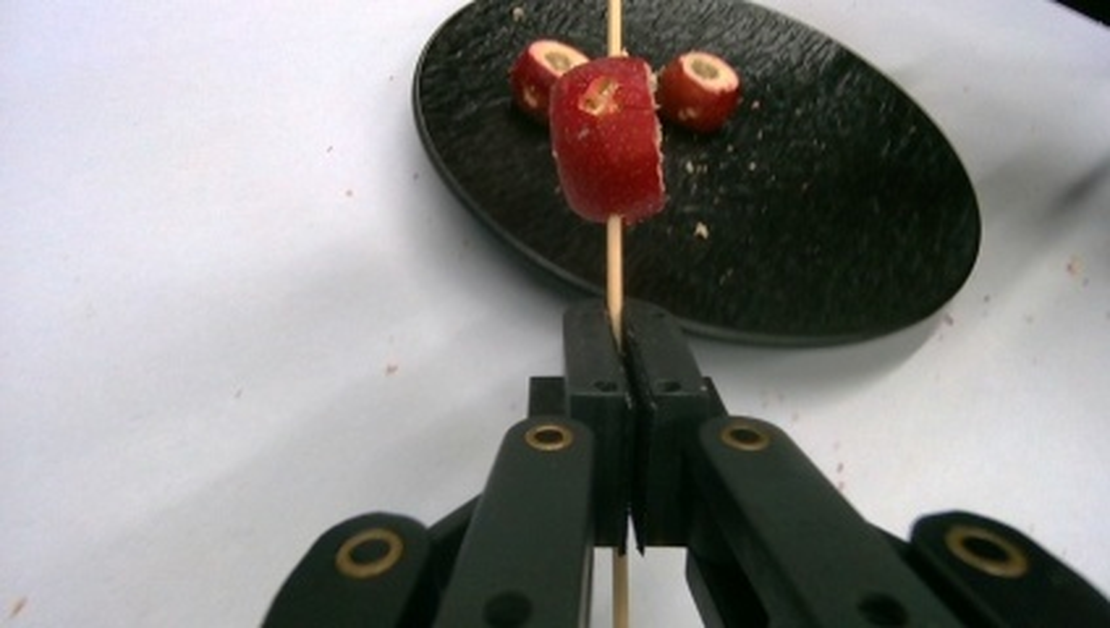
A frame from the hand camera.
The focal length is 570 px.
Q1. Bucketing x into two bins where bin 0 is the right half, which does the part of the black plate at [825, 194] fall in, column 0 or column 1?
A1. column 0

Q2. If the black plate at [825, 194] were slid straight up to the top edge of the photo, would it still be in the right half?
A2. yes

